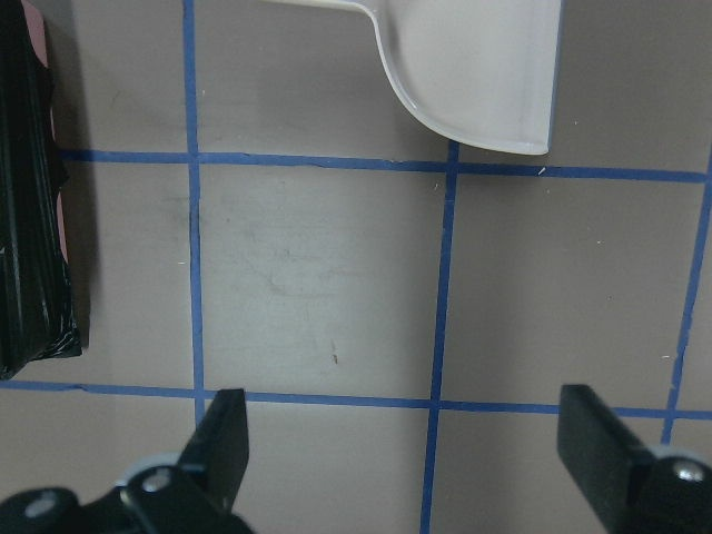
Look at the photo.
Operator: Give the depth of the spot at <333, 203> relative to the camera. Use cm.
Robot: About 48.7 cm.
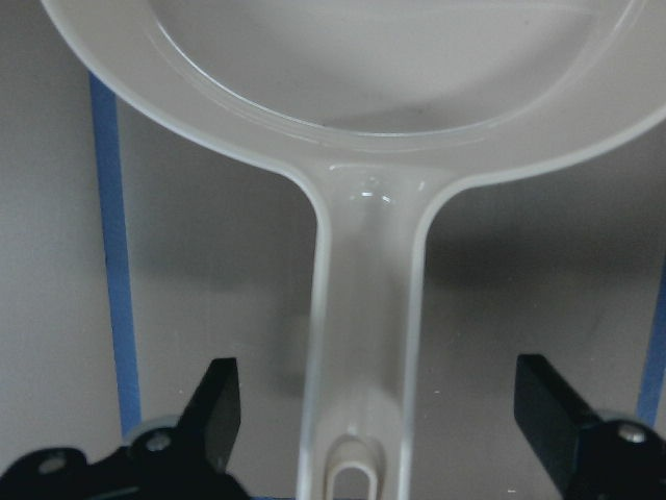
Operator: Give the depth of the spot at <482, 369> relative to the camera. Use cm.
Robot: About 21.7 cm.
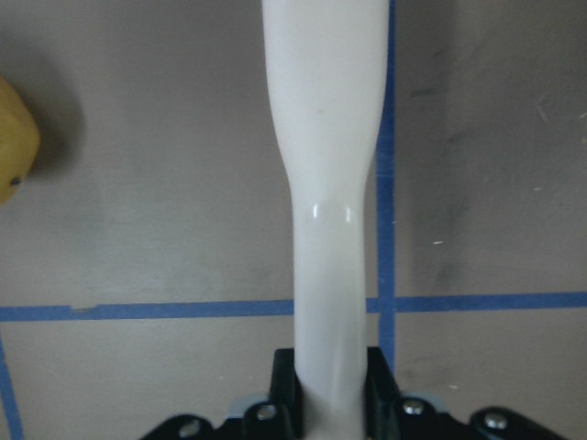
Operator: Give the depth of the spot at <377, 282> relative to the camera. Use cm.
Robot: About 24.6 cm.
